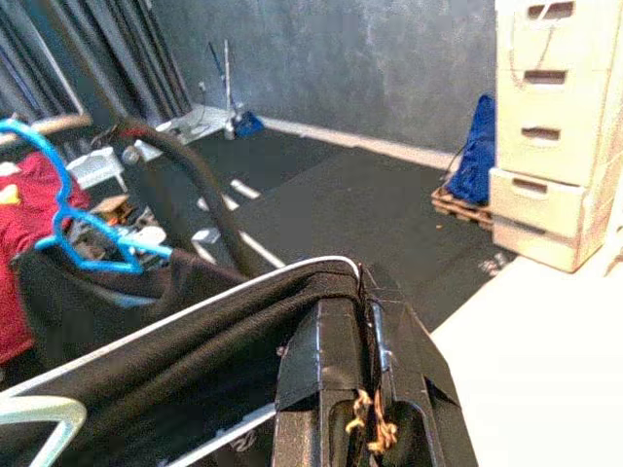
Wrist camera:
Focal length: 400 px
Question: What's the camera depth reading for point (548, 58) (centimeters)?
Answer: Point (548, 58) sits about 89.3 centimeters away.

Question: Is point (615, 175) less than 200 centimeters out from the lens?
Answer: Yes

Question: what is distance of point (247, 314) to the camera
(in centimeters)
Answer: Estimated at 9.4 centimeters.

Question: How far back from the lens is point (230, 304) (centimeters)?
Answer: Looks like 9.8 centimeters.

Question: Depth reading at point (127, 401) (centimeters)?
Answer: Point (127, 401) sits about 9.4 centimeters away.

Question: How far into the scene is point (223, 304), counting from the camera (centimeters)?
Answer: 10.1 centimeters, roughly.

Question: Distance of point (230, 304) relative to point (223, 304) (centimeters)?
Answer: That's roughly 0.3 centimeters.

